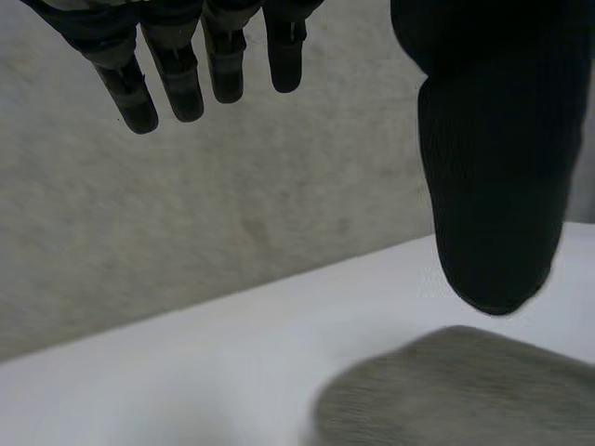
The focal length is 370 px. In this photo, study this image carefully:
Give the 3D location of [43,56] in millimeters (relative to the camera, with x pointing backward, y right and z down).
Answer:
(-495, -349, -233)

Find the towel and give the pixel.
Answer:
[465, 395]

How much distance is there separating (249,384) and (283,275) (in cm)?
31.5

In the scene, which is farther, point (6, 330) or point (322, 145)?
point (322, 145)

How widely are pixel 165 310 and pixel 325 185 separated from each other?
0.361 meters

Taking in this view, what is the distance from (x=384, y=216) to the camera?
763mm

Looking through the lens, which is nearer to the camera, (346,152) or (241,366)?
(241,366)

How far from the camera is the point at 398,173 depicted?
765mm

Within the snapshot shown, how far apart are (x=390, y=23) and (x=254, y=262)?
0.533 metres

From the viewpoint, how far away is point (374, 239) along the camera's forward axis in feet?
2.486

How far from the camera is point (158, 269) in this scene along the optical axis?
0.587 metres

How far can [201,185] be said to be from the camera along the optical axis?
602 millimetres

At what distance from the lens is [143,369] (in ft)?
1.424

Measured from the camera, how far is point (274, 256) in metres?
0.670

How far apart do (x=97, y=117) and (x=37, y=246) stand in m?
0.204

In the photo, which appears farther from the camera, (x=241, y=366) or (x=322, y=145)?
(x=322, y=145)

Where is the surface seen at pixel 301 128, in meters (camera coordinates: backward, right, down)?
(-0.665, 0.006, -0.178)

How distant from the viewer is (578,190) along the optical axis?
3.342 ft
